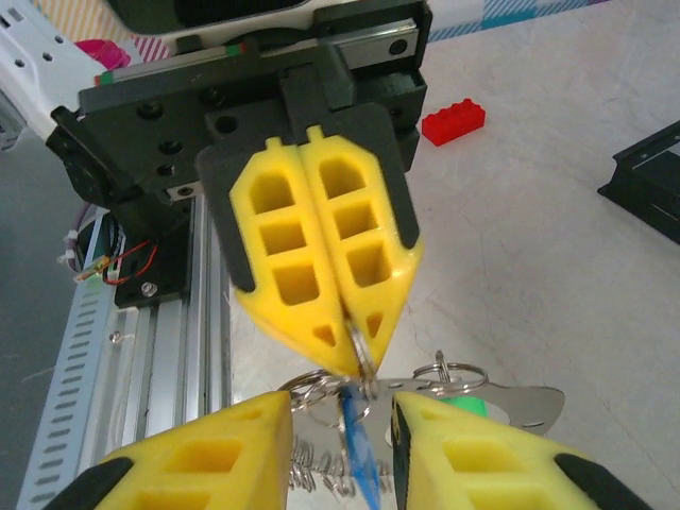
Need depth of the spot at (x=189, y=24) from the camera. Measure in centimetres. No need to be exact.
about 10 centimetres

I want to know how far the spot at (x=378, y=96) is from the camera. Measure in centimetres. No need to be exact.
about 14 centimetres

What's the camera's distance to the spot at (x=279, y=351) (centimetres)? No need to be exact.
about 33 centimetres

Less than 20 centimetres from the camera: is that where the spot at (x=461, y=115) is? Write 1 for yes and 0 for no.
0

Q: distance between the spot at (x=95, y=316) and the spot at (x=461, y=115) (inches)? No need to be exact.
about 17 inches

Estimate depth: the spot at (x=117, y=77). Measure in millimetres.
about 113 millimetres

